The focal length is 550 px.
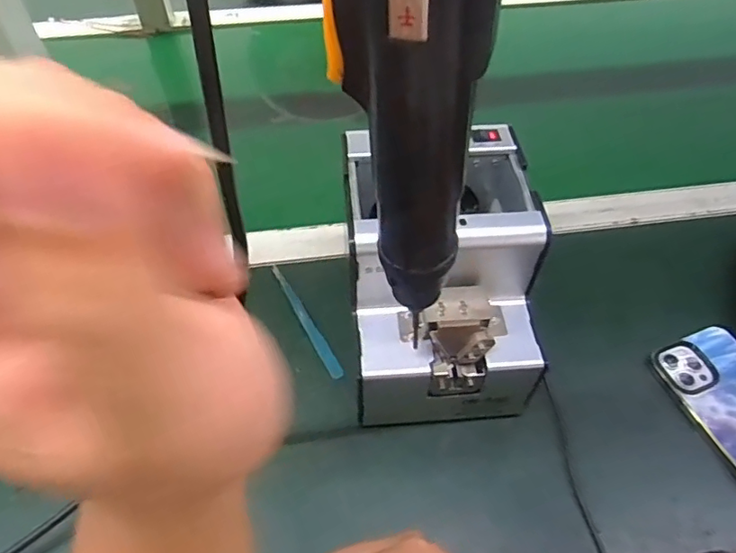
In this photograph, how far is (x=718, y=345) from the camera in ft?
1.476

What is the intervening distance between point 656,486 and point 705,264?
219 millimetres

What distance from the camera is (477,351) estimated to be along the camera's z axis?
0.362 m

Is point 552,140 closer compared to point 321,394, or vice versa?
point 321,394

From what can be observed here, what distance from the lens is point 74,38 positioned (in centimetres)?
75.1

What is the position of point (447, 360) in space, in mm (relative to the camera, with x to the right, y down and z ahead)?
(54, 57, 369)

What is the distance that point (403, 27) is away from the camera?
138 millimetres

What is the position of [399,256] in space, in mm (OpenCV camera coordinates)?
(12, -8, 218)

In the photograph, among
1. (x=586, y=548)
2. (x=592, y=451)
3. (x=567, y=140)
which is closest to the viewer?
(x=586, y=548)

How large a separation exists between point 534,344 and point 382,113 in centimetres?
25.3

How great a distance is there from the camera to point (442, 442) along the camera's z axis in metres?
0.418

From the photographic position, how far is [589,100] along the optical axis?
113.6 centimetres

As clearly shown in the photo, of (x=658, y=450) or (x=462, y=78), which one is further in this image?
(x=658, y=450)

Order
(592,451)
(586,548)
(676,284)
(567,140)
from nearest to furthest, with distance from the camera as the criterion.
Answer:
1. (586,548)
2. (592,451)
3. (676,284)
4. (567,140)

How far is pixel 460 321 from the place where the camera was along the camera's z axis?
1.172ft

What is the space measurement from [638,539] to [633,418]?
8.9cm

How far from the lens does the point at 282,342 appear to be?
462 millimetres

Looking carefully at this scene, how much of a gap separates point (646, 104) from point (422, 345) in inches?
35.03

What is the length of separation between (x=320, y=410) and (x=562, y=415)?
18.5cm

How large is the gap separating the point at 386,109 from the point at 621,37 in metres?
1.828

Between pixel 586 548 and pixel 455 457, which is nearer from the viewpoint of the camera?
pixel 586 548

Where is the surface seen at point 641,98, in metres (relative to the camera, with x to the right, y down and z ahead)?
(0.505, -0.328, 1.013)

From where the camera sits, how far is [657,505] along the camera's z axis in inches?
15.09
